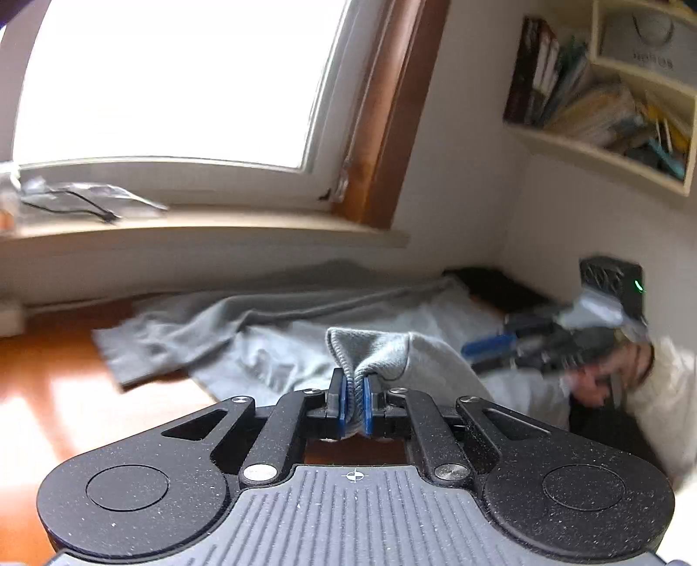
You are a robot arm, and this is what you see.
<question>Report the depth value at point (438, 194). In mm, please. Reply in plain English.</question>
<answer>From where the picture was taken, point (438, 194) is about 709 millimetres away.</answer>
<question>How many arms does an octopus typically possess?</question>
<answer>Eight arms</answer>
<question>Along the viewing direction, how far away is the wall shelf located at (610, 148) in mm? Reply in plain English.</question>
<answer>The distance from the camera to the wall shelf located at (610, 148) comes out to 561 millimetres.</answer>
<question>Is point (168, 112) nearer to the point the photo was taken from than point (598, 279)?</question>
<answer>no</answer>
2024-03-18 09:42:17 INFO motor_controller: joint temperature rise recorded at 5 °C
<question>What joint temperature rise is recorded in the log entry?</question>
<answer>5 °C</answer>
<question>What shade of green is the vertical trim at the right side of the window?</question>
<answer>It is brown, not green.</answer>
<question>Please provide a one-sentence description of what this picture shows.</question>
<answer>A black and grey gripper pinches part of a grey garment lying on a wooden table beneath a window, while a person's hand holds another gripping device on the right.</answer>
<question>how far away is point (565, 176) from the camera in this shot
In mm, please. Reply in plain English.</question>
<answer>Point (565, 176) lies at roughly 830 millimetres from the camera.</answer>
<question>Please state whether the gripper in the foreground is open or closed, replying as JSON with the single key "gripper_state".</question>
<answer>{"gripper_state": "closed"}</answer>
